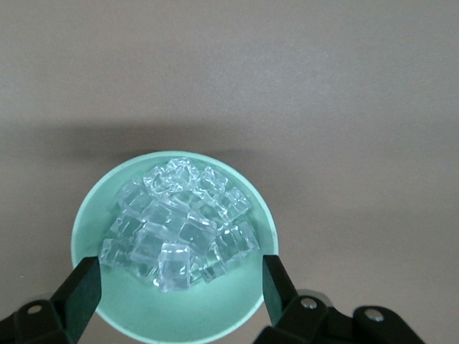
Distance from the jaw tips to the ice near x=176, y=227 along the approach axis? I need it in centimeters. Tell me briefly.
Close to 6.1 centimeters.
